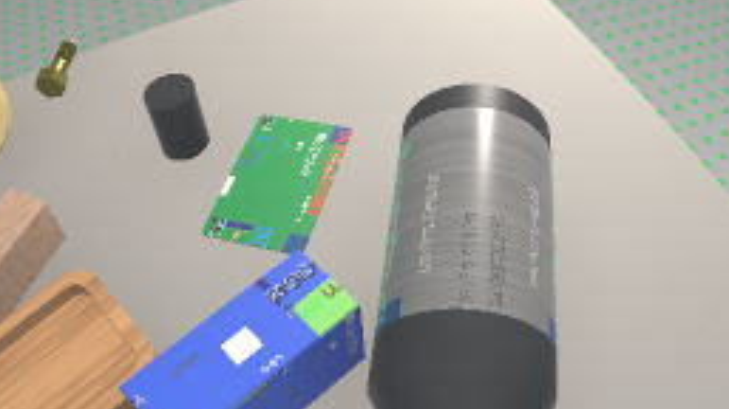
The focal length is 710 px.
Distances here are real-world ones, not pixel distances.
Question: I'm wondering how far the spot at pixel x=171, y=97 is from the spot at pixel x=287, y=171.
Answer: around 0.07 meters

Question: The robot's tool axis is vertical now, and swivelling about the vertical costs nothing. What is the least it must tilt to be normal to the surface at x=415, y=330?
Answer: around 33°

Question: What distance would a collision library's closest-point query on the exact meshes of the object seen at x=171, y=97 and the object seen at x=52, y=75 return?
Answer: around 0.08 meters

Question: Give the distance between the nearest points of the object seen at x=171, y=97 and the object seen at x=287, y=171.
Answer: around 0.02 meters

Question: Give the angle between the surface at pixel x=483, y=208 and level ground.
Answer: around 4°

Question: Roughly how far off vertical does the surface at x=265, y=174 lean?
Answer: around 90°

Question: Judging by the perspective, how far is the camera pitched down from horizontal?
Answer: around 51°

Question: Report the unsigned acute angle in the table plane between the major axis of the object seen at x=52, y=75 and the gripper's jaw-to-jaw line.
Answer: around 88°

